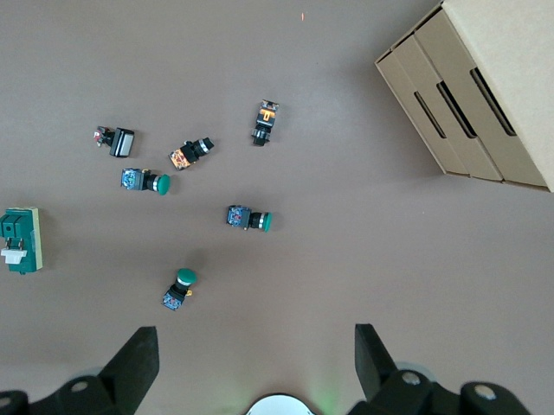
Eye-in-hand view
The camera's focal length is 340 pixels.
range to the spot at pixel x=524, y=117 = 35.7 cm.
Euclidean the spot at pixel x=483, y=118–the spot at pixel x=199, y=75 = 44.7 cm.
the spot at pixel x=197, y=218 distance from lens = 63.6 cm.
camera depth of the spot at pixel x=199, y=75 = 58.7 cm.
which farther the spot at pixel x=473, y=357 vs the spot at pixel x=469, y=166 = The spot at pixel x=473, y=357.
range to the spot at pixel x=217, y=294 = 66.5 cm.
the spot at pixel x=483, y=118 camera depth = 40.0 cm.
